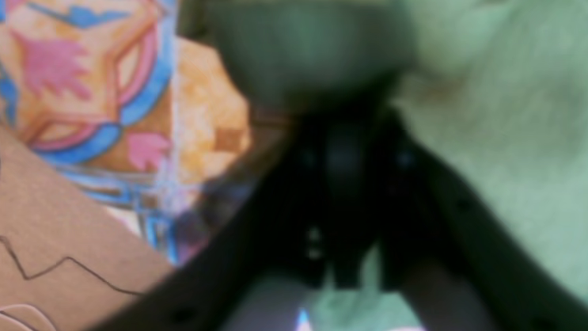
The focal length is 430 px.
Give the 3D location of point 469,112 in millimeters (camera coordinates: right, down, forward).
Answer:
(42, -13, 99)

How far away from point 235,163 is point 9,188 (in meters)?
1.033

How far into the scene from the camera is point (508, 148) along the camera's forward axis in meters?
0.101

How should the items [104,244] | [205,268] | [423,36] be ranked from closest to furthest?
[205,268], [423,36], [104,244]

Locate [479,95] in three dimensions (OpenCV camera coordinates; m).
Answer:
(0.044, -0.017, 0.098)

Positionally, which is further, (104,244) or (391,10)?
(104,244)

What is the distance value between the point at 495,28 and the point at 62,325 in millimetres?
1287

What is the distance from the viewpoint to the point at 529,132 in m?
0.099

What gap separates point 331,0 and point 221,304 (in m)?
0.062

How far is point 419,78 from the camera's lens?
0.320 ft

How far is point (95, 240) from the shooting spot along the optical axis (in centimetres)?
103.4

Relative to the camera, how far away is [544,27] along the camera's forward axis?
0.090 meters

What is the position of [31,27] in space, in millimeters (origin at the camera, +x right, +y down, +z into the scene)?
(-59, -31, 108)

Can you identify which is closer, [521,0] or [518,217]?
[521,0]

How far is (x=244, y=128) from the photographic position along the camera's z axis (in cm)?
11.5

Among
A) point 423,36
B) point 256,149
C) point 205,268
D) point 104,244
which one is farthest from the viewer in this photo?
point 104,244

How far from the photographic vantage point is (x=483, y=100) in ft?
0.322

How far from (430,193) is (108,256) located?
1.082 metres

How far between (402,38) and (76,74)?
7.8 centimetres

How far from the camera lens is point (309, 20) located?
9.2 centimetres

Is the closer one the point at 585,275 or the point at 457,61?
the point at 457,61

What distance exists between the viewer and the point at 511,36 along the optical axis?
9.2cm

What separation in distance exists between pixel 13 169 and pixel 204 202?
0.994 meters
